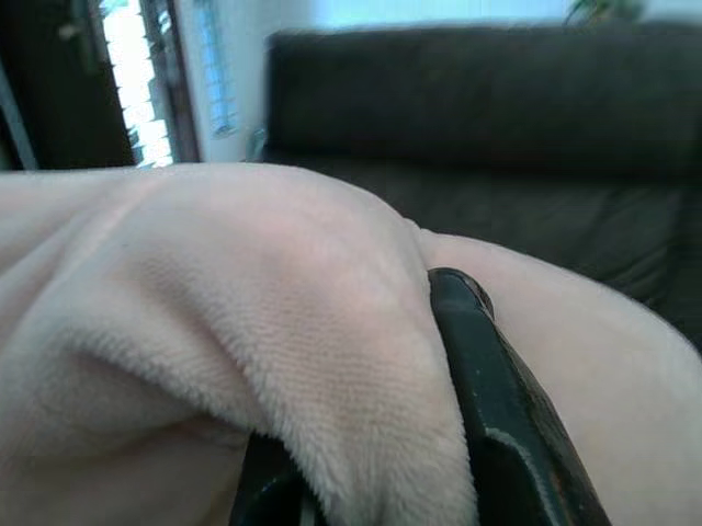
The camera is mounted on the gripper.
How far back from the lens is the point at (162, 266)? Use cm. About 6.1 centimeters.
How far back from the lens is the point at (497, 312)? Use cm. About 9.6 centimeters.
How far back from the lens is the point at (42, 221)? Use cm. About 9.6 centimeters.
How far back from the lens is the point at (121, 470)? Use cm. About 7.2 centimeters.
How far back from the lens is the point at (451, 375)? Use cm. About 6.1 centimeters.
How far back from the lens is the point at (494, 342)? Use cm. About 6.6 centimeters.
